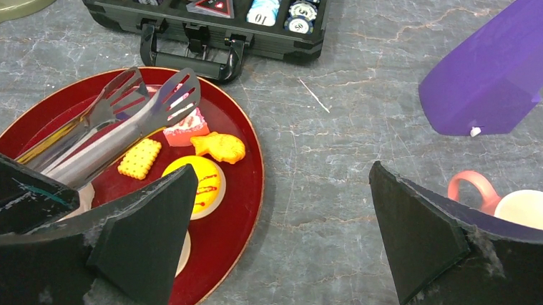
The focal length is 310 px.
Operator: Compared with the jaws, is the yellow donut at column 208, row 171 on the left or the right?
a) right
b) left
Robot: b
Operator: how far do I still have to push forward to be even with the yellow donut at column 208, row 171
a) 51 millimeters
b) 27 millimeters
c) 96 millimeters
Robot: c
